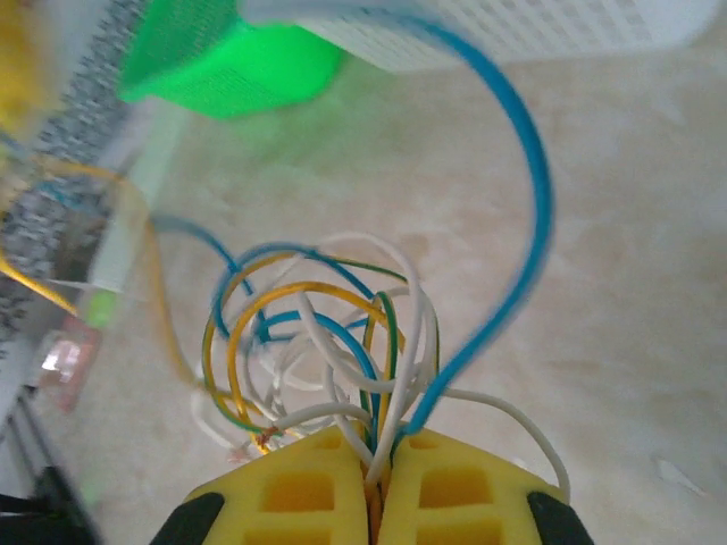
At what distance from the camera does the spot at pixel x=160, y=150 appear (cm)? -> 53.1
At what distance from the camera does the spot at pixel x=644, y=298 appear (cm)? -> 17.5
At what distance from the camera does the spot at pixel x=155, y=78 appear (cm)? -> 35.6
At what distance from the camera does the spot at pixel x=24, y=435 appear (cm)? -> 55.7
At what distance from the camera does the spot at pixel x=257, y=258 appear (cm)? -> 35.3
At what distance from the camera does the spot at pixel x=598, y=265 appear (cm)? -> 19.1
